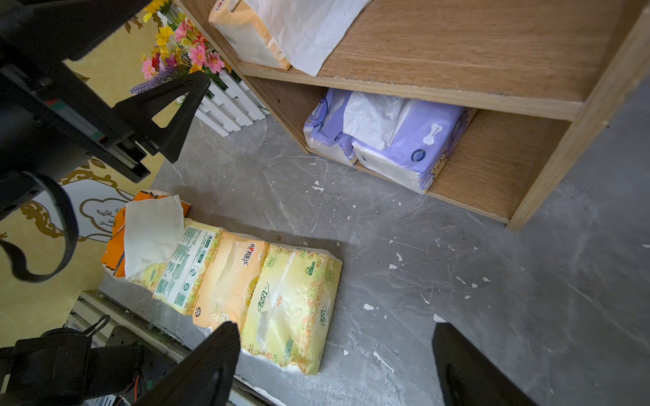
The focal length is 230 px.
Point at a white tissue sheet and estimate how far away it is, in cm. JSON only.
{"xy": [308, 26], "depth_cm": 20.0}
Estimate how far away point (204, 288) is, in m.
0.320
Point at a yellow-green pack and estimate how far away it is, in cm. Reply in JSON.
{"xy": [294, 293], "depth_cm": 26.2}
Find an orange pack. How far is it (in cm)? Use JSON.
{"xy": [113, 255], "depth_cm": 40.3}
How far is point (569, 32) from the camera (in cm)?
12.3
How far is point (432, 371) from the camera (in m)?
0.230
